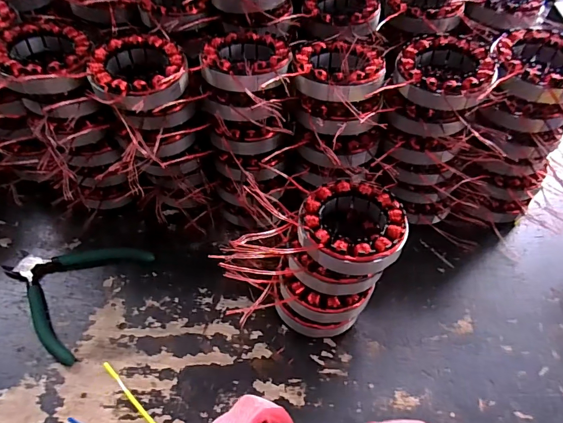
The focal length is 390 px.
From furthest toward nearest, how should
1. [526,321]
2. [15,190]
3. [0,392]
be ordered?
1. [15,190]
2. [526,321]
3. [0,392]

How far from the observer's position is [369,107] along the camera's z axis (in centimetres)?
37.3

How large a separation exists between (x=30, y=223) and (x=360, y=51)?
418 mm

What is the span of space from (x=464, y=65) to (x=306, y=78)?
0.520 feet

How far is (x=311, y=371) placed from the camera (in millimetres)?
357

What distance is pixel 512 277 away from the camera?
431mm

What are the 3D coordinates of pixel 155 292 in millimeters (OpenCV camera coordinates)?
(-132, 85, 408)

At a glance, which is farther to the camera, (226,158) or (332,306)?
(226,158)

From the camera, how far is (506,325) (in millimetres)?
392

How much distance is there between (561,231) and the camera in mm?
463

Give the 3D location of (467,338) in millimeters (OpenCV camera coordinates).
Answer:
(182, 124, 382)

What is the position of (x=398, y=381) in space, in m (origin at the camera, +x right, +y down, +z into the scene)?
(0.106, 0.154, 0.353)

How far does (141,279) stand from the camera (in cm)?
41.7

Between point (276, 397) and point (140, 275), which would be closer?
point (276, 397)

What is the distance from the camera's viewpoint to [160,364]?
14.07 inches

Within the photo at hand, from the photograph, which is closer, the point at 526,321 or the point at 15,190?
the point at 526,321

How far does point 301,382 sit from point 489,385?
17.0cm

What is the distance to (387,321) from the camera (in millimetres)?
395

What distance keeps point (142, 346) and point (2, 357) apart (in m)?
0.13

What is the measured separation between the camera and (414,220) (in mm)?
463

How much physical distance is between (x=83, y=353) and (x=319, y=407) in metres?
0.22

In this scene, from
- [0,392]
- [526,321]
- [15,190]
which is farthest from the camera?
[15,190]

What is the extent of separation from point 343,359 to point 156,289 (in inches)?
8.00
